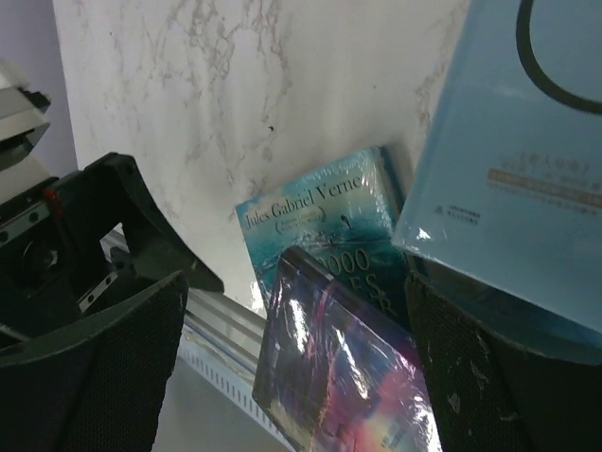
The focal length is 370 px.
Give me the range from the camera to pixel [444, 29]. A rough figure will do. about 208 millimeters
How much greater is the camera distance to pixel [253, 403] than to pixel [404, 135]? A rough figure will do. about 188 millimeters
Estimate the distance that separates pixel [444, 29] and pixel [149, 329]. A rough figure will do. about 214 millimeters
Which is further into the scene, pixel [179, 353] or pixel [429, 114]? pixel [179, 353]
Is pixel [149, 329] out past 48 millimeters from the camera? yep
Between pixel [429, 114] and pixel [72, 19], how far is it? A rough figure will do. about 586 millimeters
